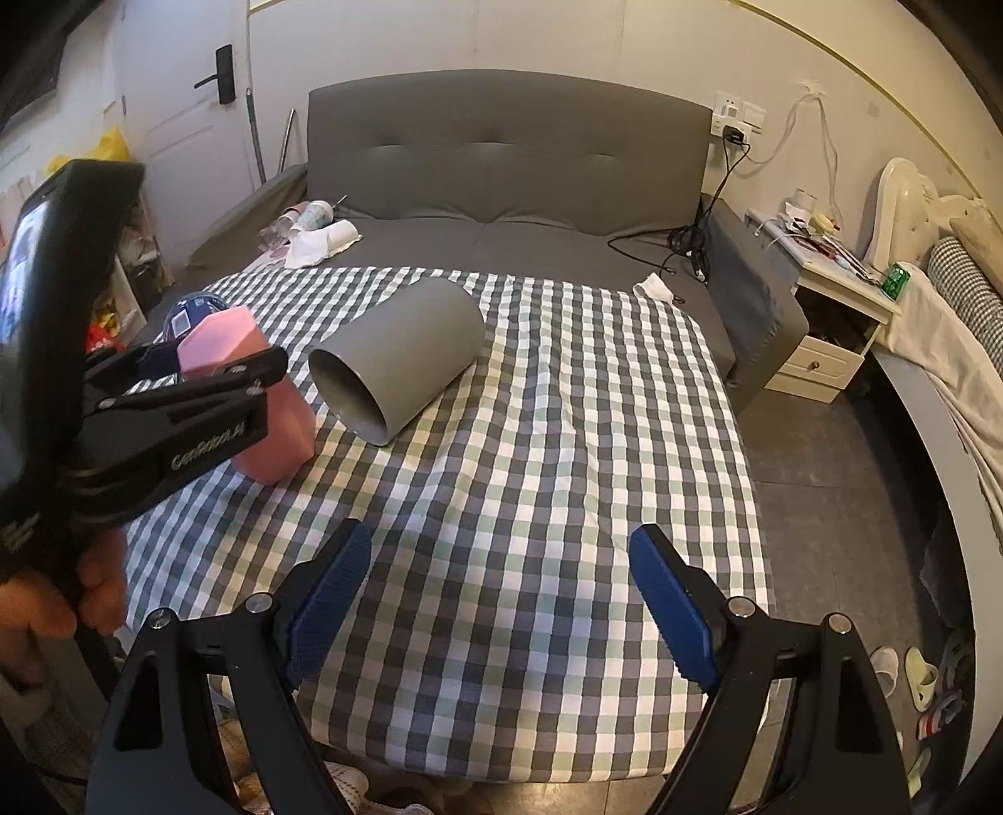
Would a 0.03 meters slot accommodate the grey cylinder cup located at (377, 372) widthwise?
no
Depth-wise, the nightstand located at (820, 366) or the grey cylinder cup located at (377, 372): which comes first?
the grey cylinder cup
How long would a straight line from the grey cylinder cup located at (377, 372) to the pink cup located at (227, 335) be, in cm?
~8.4 centimeters
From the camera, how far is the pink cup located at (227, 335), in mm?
~156 millimeters
